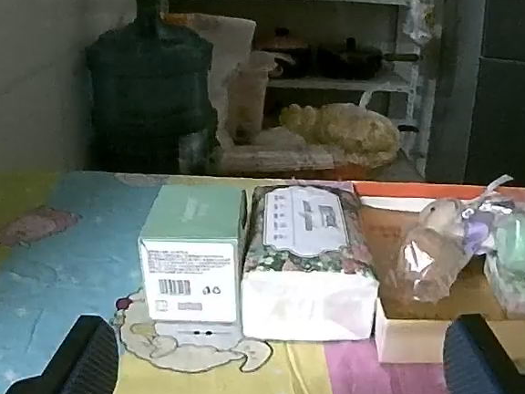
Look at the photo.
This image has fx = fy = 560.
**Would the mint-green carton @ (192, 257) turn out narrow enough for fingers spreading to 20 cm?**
yep

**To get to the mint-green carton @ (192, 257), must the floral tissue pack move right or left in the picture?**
left

